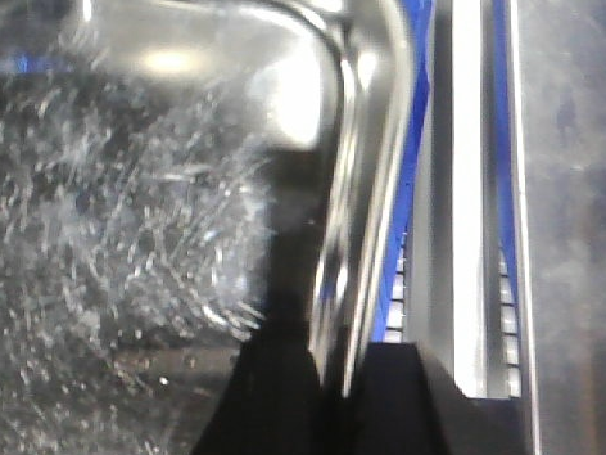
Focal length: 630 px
- What's the depth of the tray @ column 104, row 248 in this frame?
- Its depth is about 6.0 inches.
- What is the depth value of point column 40, row 392?
- Depth: 5.9 inches.
- Please report the distance between the lens and point column 66, row 99.
- 6.1 inches or so.
- Compare point column 258, row 449 with point column 57, row 198: which one is closer to the camera?
- The closer one is point column 258, row 449.
